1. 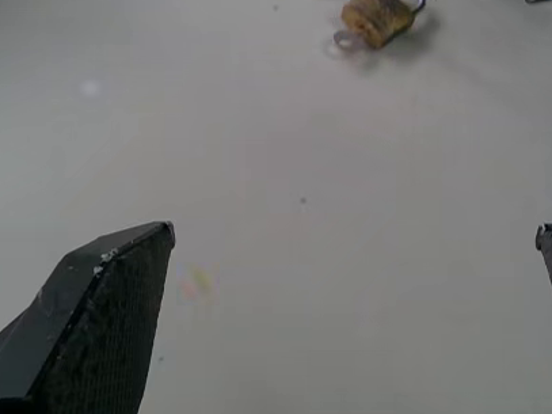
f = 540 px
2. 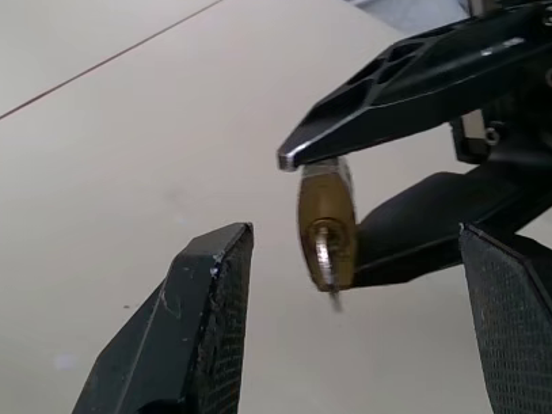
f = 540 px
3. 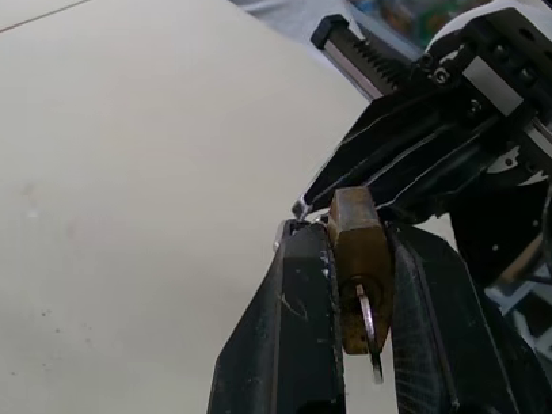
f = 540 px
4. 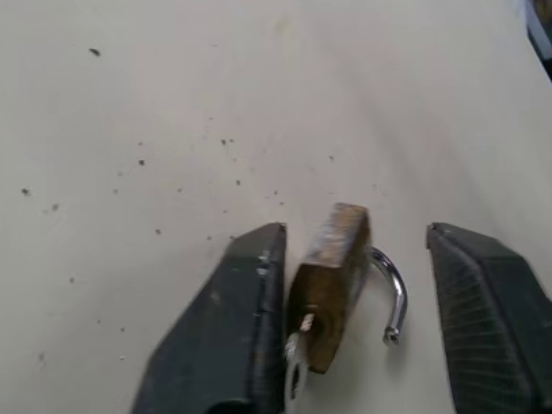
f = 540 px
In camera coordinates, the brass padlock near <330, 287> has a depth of 0.103 meters.
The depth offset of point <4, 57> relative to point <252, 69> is -0.046 meters.
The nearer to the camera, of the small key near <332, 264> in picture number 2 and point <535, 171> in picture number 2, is the small key near <332, 264> in picture number 2.
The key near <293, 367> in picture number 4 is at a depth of 0.091 meters.
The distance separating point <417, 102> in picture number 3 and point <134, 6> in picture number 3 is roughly 0.403 meters.
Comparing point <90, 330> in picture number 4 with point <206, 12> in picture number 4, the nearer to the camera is point <90, 330> in picture number 4.
